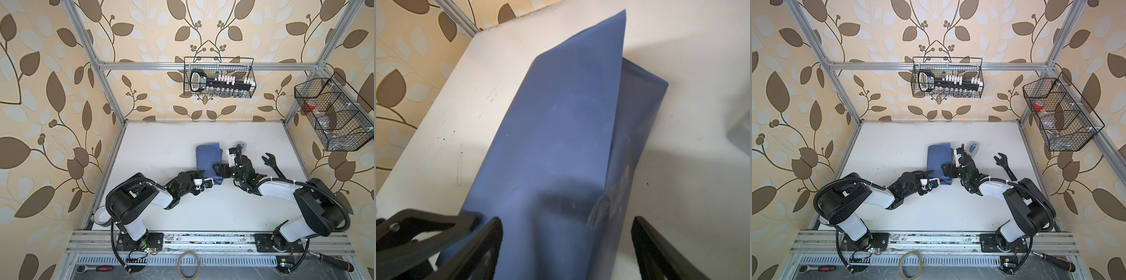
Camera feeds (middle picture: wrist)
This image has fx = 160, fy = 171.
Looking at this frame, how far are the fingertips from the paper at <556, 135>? 5.7 centimeters
